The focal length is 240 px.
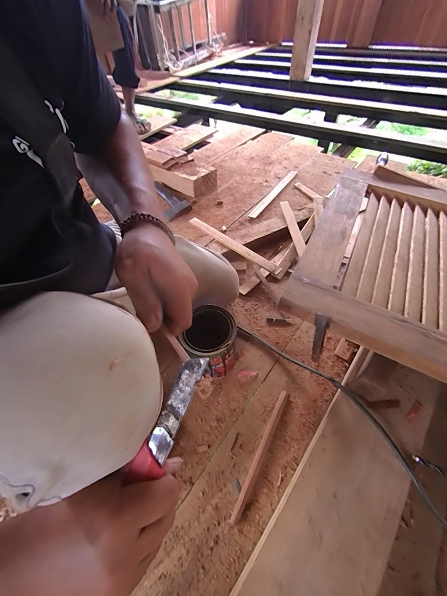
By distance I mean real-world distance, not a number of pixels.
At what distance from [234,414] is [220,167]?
1.068 metres

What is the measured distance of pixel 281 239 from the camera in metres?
0.747

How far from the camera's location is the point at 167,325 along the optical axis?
21.7 cm

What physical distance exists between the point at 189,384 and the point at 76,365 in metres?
0.083

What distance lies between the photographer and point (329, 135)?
1454mm

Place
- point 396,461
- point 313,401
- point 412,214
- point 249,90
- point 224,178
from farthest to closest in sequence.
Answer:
point 249,90, point 224,178, point 412,214, point 313,401, point 396,461

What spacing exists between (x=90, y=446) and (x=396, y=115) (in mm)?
2421

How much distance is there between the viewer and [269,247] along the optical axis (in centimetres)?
75.0

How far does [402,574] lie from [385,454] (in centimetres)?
16.2

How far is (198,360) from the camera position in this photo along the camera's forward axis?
0.624 ft

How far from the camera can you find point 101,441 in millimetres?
151

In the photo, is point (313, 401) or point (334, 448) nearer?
point (334, 448)

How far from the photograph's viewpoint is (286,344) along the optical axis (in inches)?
22.14

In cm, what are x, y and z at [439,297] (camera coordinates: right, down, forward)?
(37.0, 0.0, 41.0)

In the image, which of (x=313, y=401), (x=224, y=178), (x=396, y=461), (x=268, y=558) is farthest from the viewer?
(x=224, y=178)

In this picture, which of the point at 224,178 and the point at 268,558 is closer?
the point at 268,558

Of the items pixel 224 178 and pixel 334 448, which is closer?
pixel 334 448

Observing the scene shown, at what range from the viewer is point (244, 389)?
1.651ft

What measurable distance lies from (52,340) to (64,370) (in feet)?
0.069

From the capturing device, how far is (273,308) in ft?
2.040

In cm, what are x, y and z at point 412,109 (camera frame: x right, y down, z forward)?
(122.3, -122.3, 155.0)

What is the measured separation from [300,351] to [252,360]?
112mm

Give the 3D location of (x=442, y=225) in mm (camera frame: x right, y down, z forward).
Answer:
(481, -159, 527)
